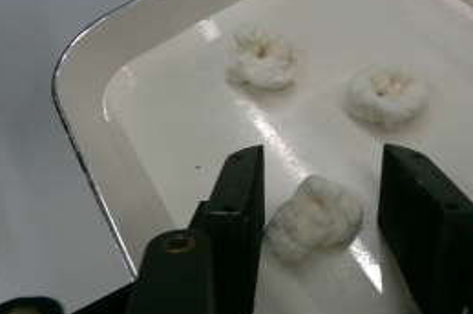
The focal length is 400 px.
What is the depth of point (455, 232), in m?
0.068
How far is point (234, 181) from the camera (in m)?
0.080
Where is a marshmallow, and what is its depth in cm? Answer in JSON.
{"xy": [316, 214], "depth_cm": 10.6}
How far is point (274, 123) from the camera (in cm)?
13.1
